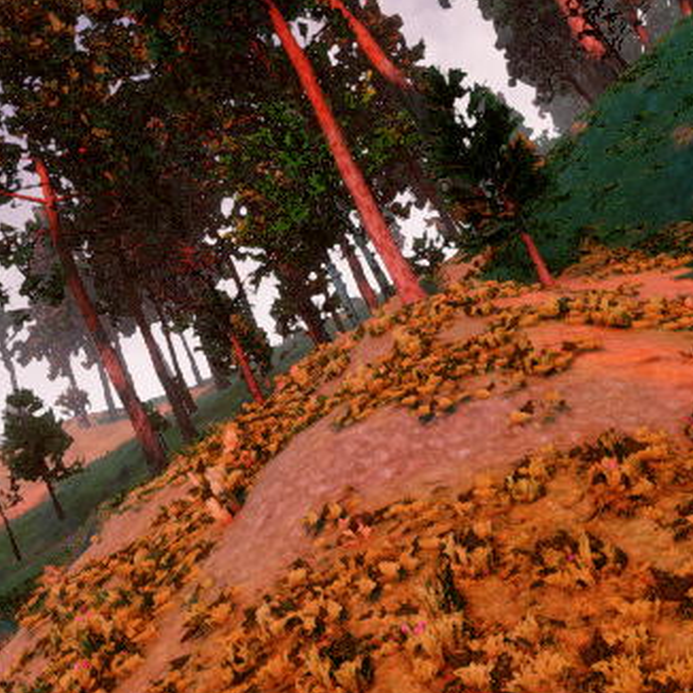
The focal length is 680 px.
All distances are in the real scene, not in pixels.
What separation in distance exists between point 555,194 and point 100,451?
63.6 metres

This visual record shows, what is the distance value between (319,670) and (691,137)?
19.0m

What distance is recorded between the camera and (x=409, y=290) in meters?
19.1

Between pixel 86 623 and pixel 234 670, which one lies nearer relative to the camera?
pixel 234 670

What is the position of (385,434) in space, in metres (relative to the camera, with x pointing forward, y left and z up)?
(8.76, -0.48, -1.01)

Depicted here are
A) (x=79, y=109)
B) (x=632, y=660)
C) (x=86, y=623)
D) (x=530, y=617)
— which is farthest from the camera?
(x=79, y=109)

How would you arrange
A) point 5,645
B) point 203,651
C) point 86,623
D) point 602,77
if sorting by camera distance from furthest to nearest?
point 602,77, point 5,645, point 86,623, point 203,651

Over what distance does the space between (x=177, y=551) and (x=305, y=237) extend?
2840 centimetres

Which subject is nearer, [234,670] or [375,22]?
[234,670]

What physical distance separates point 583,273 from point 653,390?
10269mm

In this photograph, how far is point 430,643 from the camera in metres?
5.57

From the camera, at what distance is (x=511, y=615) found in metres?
5.74

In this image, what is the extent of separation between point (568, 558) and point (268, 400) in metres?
12.3

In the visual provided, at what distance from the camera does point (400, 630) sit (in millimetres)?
5902

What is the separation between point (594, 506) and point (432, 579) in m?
1.69

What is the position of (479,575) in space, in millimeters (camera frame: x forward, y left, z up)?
(6169, -1111, -1844)

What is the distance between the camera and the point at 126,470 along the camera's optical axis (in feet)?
161

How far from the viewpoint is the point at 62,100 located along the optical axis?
3115cm

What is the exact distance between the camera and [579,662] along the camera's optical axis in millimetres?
5117

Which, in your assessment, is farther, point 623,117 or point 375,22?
point 375,22

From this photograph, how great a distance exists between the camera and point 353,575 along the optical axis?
7.01 m

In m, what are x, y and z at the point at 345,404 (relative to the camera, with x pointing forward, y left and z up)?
(9.86, 0.02, -0.73)

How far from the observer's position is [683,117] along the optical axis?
66.3 ft
